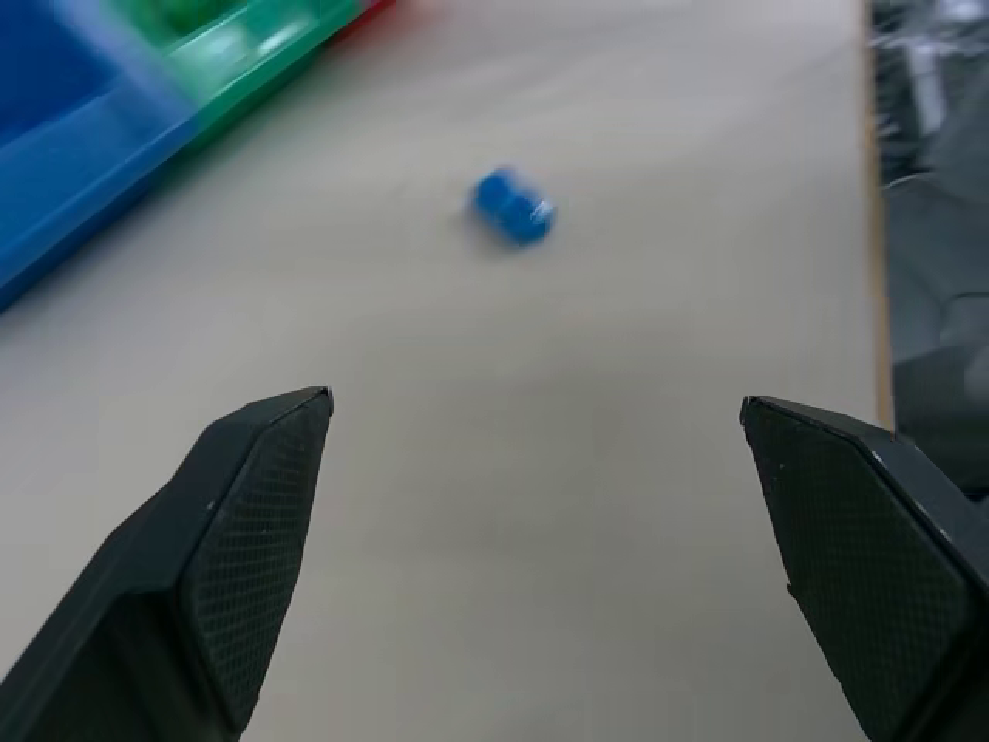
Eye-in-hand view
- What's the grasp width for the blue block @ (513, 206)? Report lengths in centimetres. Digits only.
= 2
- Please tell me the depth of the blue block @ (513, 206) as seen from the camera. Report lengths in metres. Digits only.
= 0.21
